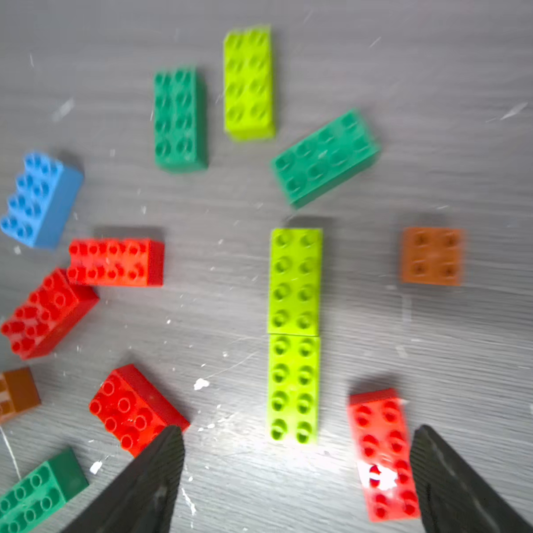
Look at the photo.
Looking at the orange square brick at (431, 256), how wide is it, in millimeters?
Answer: Approximately 34 millimeters
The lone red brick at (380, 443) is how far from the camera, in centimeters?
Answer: Approximately 17.7 centimeters
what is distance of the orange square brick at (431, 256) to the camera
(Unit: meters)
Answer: Approximately 0.176 meters
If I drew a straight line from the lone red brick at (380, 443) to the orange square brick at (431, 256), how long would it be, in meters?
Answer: Approximately 0.108 meters
